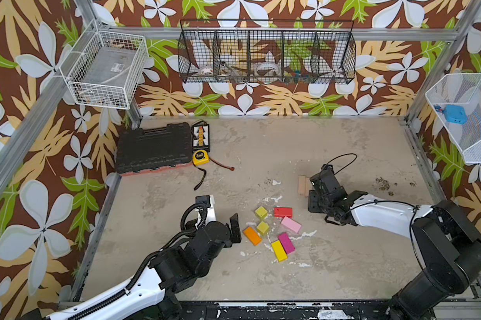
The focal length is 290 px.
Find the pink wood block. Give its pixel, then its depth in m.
(287, 222), 0.921 m
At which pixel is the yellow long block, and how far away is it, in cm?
(279, 251), 86.7 cm
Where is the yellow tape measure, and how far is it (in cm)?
(200, 157), 106.7 cm
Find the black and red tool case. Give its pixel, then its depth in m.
(139, 149), 1.071 m
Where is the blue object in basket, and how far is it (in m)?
(453, 113), 0.876 m
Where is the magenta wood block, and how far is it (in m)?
(289, 246), 0.879 m
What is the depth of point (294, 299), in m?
0.799
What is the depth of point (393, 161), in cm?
108.9
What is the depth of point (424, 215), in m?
0.508
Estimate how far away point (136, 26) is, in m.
0.931
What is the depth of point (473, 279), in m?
0.459
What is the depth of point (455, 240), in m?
0.501
